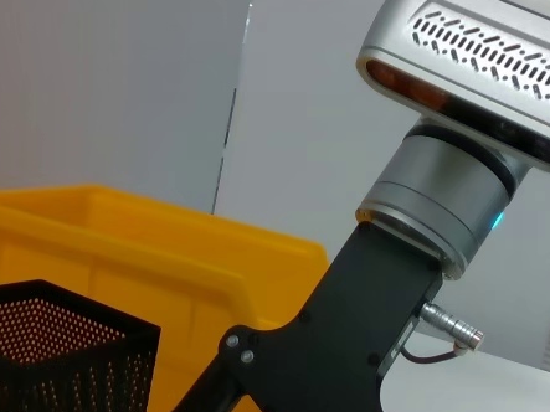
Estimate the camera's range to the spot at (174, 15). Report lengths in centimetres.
approx. 72.1 centimetres

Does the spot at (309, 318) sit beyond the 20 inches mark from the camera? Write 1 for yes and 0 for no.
0

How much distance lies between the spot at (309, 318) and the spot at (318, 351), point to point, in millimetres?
approx. 14 millimetres

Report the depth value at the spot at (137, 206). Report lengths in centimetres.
approx. 55.1 centimetres

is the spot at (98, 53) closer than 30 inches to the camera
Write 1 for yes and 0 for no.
1

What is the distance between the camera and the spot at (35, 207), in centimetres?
approx. 49.9 centimetres

